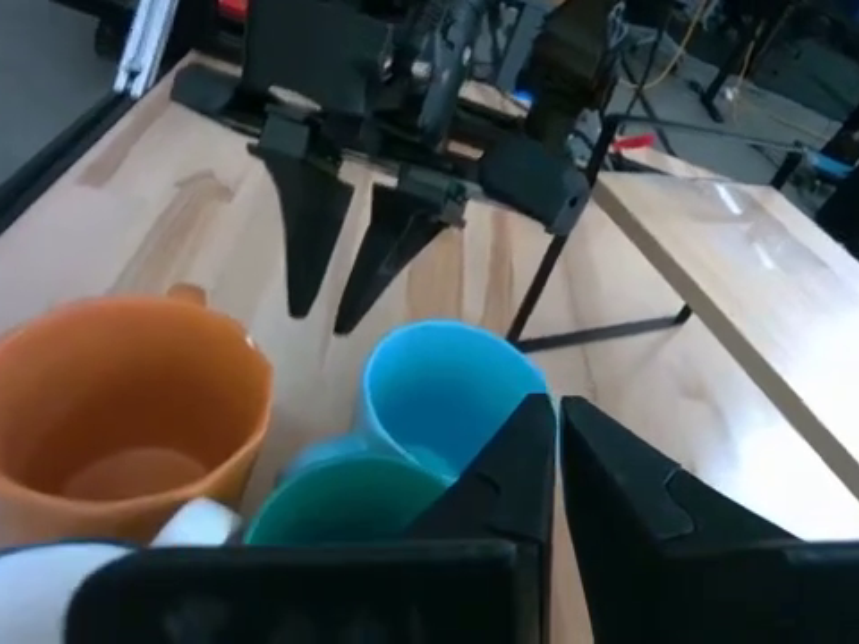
### Is the orange mug at x=113, y=403 the wrong answer to 'which is more to the left in this image, the orange mug at x=113, y=403 or the matte light blue faceted mug at x=451, y=378?'
no

### To slide the white mug at x=9, y=591 away from the centre of the photo, which side of it should I push, right or left?
right

### To stack the orange mug at x=113, y=403 on top of the matte light blue faceted mug at x=451, y=378, which way across the picture must the orange mug at x=113, y=403 be moved, left or right?
right

### Which of the white mug at x=9, y=591 or the orange mug at x=113, y=403 leaves more empty space between itself and the bottom of the image?
the orange mug

### Moving at the same steady speed straight from the camera, which could the gripper reach last, the orange mug at x=113, y=403 or the white mug at x=9, y=591?
the orange mug

